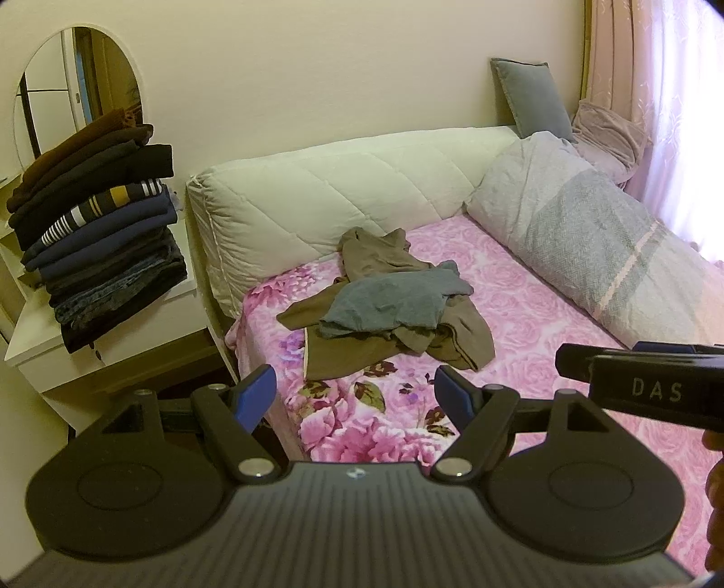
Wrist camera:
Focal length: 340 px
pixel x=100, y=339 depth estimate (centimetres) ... 71.3
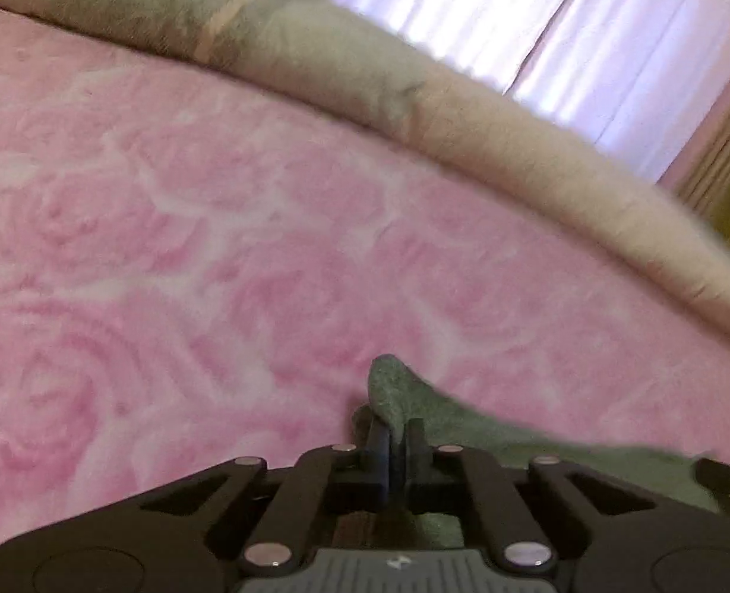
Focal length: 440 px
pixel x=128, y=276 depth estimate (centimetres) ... 18.1
